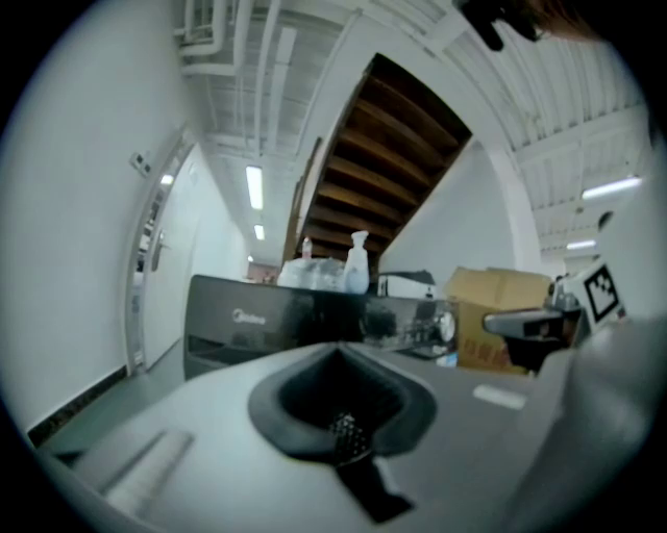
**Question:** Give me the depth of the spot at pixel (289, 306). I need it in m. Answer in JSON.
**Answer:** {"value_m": 0.21}

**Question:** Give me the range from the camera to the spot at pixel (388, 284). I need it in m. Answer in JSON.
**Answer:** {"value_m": 1.39}

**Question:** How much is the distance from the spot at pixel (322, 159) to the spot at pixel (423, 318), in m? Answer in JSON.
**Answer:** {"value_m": 1.50}

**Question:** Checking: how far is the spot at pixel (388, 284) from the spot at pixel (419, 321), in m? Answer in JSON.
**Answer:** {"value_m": 1.16}

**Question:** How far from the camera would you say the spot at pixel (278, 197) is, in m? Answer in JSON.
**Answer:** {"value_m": 2.68}

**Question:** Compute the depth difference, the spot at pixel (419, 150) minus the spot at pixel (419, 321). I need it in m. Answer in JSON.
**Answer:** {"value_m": 0.95}

